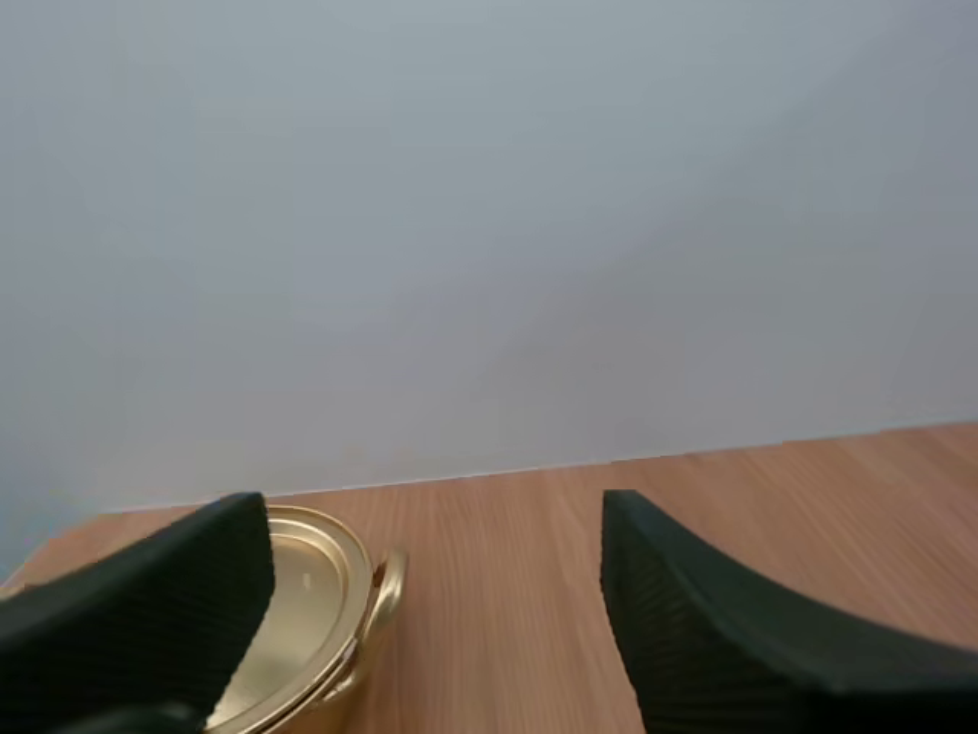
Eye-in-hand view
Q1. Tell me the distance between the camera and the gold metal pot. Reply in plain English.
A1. The camera sees the gold metal pot at a depth of 0.291 meters.

